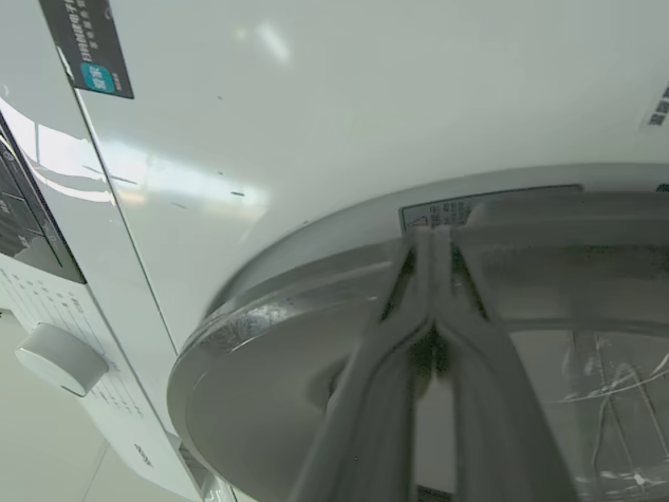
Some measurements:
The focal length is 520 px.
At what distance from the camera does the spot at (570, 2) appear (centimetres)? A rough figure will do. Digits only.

14

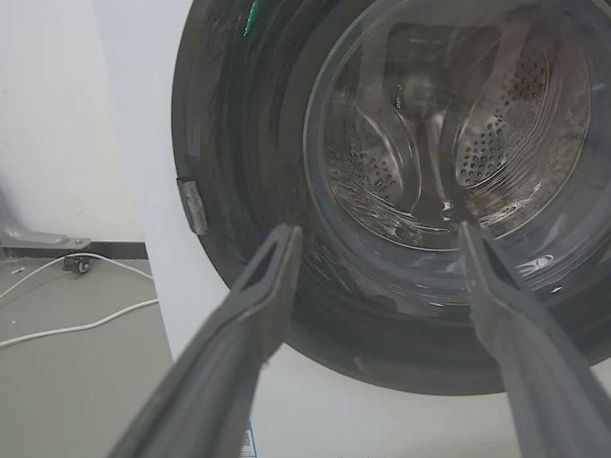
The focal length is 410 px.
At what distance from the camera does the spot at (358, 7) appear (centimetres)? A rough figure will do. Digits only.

30

